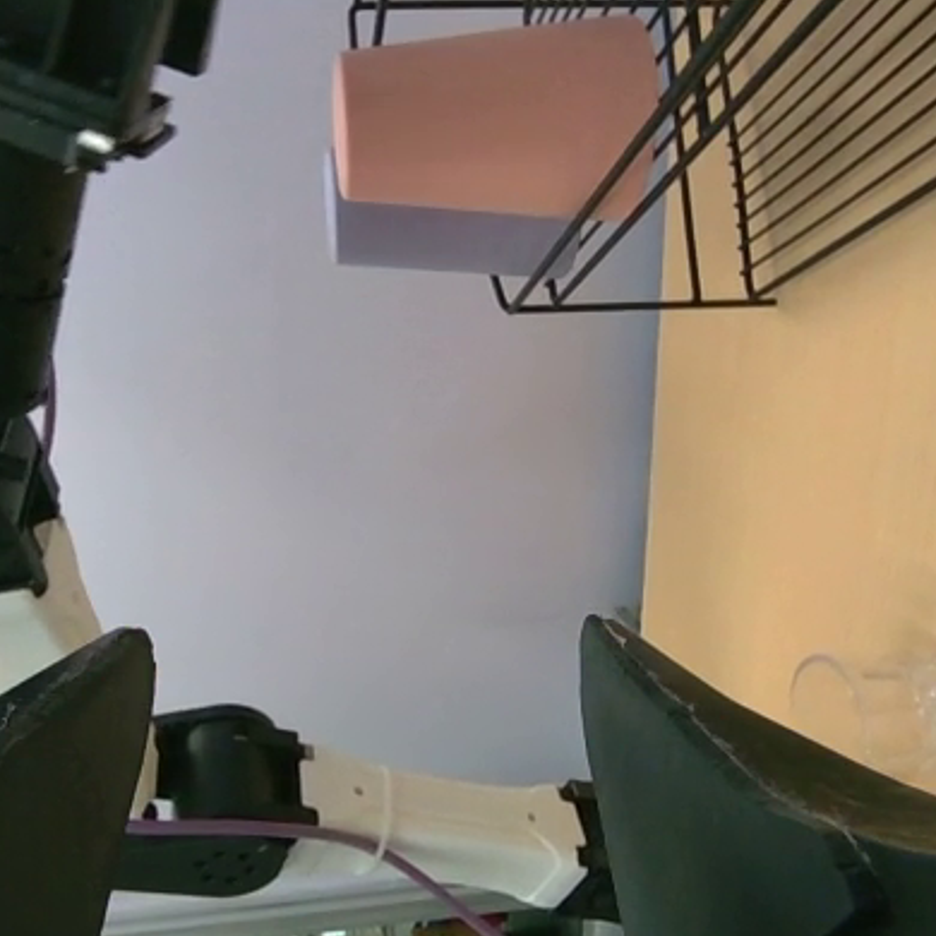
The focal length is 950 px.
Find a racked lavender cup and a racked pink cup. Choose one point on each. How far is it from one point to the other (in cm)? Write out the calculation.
Racked lavender cup: pixel (430, 238), depth ~ 49.6 cm
Racked pink cup: pixel (490, 114), depth ~ 38.8 cm
Offset in the image plane ~ 2.9 cm
Depth offset = 49.6 - 38.8 = 10.8 cm
Straight-line distance = sqrt(offset in the image plane**2 + depth offset**2) = sqrt(2.9**2 + 10.8**2) = 11.2 cm
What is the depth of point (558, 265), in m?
0.513
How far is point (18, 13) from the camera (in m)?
0.252
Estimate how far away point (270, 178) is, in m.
0.722
